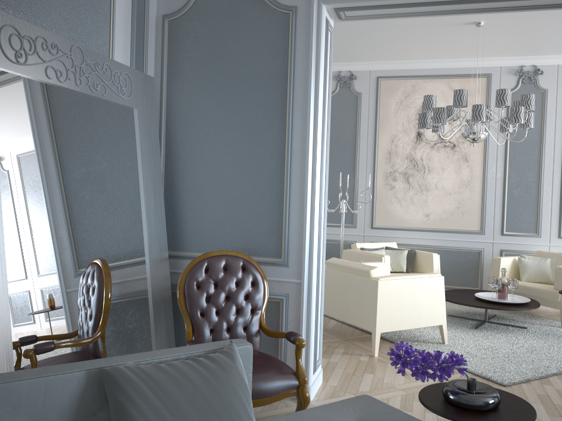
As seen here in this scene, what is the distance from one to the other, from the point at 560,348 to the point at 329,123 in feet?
8.76

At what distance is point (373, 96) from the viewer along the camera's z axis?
6.40 m

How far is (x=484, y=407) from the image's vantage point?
1.90 meters

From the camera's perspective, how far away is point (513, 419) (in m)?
1.85

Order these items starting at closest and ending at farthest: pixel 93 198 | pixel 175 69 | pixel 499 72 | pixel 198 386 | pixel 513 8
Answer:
pixel 198 386 → pixel 93 198 → pixel 513 8 → pixel 175 69 → pixel 499 72

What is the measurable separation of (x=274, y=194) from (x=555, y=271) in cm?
329

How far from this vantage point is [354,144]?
21.2ft

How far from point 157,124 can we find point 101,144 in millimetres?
560

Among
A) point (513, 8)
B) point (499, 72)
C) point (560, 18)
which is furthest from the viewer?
point (499, 72)

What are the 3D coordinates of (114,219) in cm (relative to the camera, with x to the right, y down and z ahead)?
(-81, 5, 258)

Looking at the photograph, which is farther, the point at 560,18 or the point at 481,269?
the point at 481,269

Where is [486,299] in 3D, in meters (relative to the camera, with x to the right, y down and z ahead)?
(1.81, 0.79, 4.69)

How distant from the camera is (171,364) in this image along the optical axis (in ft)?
4.79

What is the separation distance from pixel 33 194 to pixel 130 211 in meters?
0.70

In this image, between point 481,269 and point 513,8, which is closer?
point 513,8

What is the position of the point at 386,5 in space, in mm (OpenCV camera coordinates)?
(573, -1112, 2855)

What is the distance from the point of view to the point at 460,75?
6114 mm

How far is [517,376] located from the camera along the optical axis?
345 cm

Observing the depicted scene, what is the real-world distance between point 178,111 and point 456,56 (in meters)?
4.00

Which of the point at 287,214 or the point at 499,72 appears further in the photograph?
the point at 499,72

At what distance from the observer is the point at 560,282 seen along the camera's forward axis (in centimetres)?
486

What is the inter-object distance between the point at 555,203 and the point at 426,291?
277 centimetres

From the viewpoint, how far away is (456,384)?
2030 mm
